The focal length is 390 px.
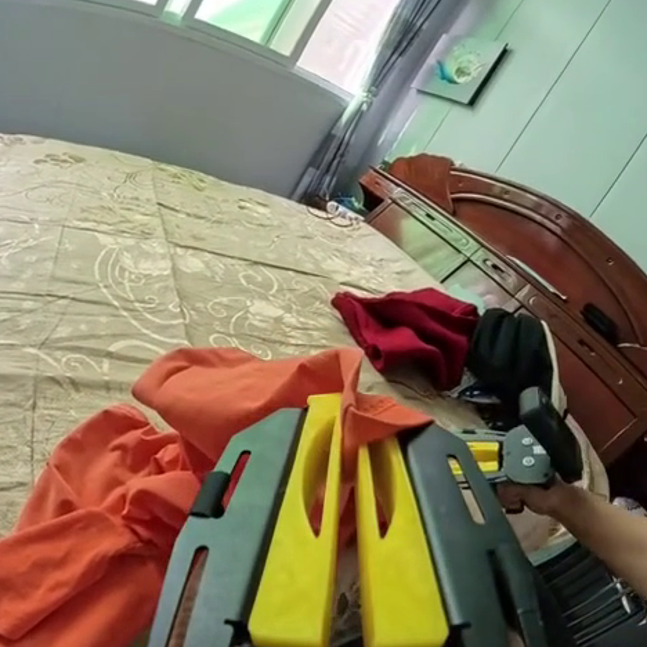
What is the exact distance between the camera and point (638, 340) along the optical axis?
1.26 meters

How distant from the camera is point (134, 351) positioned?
65.4 centimetres

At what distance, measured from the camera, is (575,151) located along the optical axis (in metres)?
1.67

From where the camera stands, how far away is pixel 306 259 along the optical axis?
1.47 m

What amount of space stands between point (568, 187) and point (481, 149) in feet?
2.17

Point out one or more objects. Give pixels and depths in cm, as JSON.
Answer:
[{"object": "orange t-shirt", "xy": [91, 546], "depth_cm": 30.9}]

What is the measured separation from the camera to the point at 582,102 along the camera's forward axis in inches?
64.66

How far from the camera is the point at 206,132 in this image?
8.220ft

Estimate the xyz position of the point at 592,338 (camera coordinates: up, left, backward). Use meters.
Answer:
(-0.013, -1.052, -1.304)

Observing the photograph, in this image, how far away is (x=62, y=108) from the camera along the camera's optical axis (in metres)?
1.97

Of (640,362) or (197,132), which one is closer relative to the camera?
(640,362)

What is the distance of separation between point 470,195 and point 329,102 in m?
1.37

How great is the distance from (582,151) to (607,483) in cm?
160.1

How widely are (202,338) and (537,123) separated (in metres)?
2.15

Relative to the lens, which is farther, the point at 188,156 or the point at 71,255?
the point at 188,156

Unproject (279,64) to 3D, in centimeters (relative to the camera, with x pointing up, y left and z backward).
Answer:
(182.9, 31.9, -244.4)

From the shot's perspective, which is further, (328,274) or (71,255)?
(328,274)

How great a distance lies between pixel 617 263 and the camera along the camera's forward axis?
139.1cm
